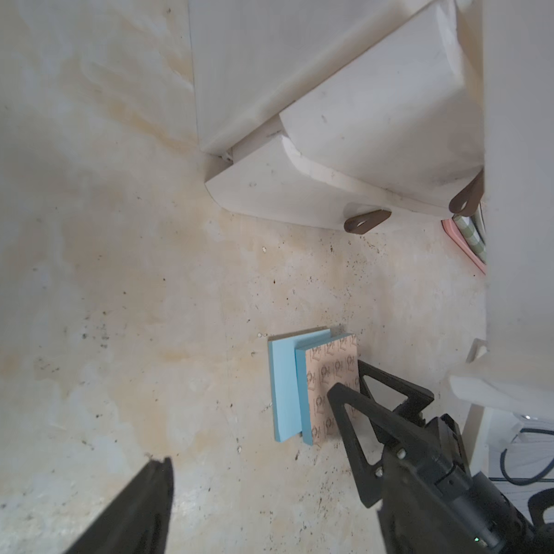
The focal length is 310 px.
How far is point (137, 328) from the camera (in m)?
0.179
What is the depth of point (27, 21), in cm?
15.1
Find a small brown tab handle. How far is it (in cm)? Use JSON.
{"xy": [361, 224], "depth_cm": 26.3}
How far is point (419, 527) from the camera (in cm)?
6.8
